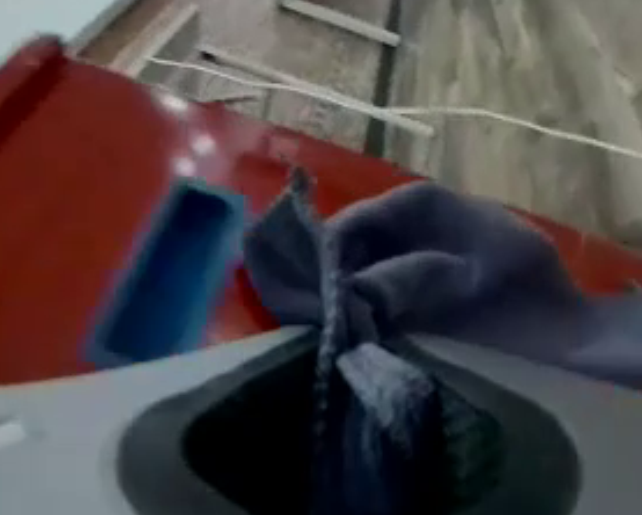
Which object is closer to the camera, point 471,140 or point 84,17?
point 471,140

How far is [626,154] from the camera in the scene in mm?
323

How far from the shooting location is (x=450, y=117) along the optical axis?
0.853m

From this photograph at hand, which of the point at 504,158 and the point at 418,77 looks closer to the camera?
the point at 504,158

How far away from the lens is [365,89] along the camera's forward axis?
157.8 cm

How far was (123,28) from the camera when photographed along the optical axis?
134.2cm

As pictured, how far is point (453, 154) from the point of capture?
79.5 centimetres

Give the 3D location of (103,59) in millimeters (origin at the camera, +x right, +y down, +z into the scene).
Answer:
(-1003, -814, 1269)

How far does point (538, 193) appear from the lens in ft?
1.574

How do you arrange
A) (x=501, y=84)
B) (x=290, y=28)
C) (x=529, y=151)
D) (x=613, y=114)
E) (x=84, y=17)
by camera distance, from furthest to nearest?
(x=290, y=28)
(x=84, y=17)
(x=501, y=84)
(x=529, y=151)
(x=613, y=114)

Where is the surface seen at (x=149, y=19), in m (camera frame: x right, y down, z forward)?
(-0.899, -1.121, 1.396)

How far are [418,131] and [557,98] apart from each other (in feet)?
1.600

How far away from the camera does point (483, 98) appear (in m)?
0.696

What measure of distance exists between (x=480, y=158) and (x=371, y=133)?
881 mm

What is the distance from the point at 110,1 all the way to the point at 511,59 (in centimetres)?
173.0

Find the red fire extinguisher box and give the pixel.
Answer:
[10, 237]

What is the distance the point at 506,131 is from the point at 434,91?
512 mm

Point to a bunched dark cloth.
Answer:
(469, 274)

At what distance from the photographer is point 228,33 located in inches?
58.55
